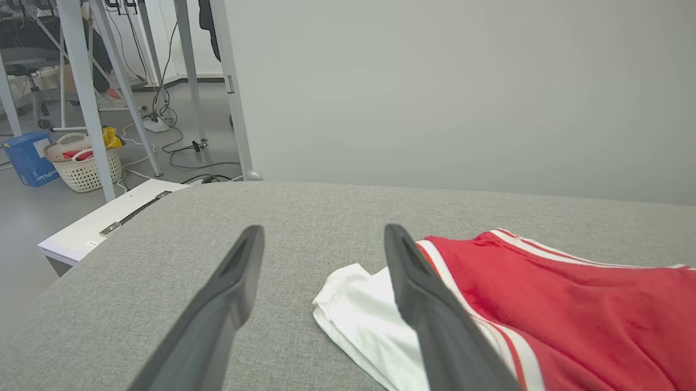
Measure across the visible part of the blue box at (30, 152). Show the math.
Real span ≈ 21.0 cm
Endpoints: (23, 134), (42, 184)
Span in pixels = √((42 - 23)² + (184 - 134)²) = 53 px
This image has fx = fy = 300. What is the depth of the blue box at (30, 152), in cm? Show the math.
Depth = focal length · real span / span in pixels = 300 · 21.0 / 53 = 118.9 cm
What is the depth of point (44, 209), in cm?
109.5
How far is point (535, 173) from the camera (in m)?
0.55
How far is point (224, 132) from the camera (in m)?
1.72
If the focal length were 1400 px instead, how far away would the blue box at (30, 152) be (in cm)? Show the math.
Depth = focal length · real span / span in pixels = 1400 · 21.0 / 53 = 554.7 cm
